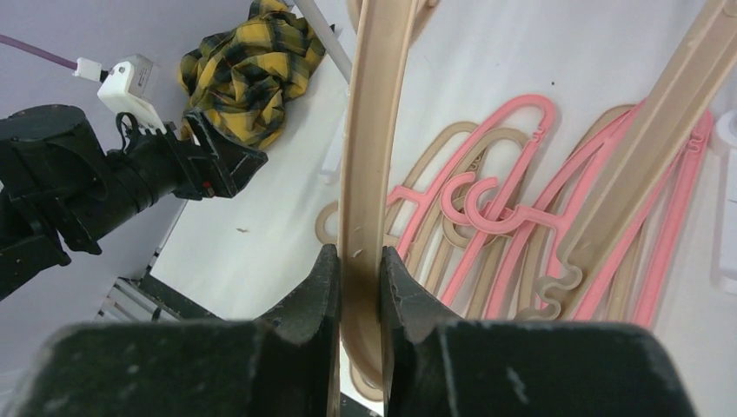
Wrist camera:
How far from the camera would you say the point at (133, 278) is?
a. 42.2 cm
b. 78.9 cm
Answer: b
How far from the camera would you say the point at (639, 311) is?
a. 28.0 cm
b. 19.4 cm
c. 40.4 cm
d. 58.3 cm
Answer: c
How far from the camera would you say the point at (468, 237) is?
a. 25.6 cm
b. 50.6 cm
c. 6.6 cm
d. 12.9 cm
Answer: b
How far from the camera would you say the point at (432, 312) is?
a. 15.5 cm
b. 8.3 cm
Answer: b
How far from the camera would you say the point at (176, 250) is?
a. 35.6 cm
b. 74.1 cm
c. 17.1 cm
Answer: b
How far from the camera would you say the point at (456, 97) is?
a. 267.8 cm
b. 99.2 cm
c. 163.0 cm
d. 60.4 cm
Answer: d
